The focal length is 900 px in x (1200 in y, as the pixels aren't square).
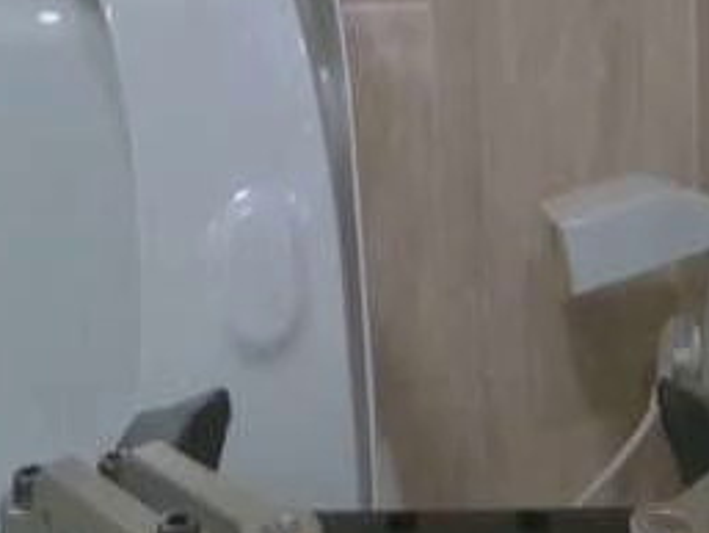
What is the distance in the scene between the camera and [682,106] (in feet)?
2.14

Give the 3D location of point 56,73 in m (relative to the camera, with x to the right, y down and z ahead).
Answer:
(-0.137, -0.068, 0.418)

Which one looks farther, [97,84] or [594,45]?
[594,45]

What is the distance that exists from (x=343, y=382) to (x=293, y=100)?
3.29 inches

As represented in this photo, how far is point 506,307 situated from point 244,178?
1.183 feet

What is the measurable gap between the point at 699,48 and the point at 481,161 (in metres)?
0.18

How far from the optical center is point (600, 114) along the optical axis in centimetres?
65.4

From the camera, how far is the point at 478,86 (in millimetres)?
661

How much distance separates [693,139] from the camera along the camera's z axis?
65.8 cm

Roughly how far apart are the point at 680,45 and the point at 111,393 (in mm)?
459

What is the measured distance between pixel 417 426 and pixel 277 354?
0.36 meters

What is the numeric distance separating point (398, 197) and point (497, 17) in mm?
126

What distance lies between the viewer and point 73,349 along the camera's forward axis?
1.343 ft

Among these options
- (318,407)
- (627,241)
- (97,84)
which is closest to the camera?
(318,407)

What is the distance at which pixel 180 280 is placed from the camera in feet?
1.13

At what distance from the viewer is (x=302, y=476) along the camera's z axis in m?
0.34

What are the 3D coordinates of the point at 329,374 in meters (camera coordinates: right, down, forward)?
(-0.008, 0.029, 0.337)

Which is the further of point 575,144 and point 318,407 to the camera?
point 575,144

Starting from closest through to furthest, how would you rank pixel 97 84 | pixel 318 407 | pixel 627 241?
pixel 318 407, pixel 97 84, pixel 627 241

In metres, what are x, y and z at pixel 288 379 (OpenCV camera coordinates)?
(-0.024, 0.030, 0.337)

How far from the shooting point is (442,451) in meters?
0.68

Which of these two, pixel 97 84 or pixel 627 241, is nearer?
pixel 97 84

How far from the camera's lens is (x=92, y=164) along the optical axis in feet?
1.36
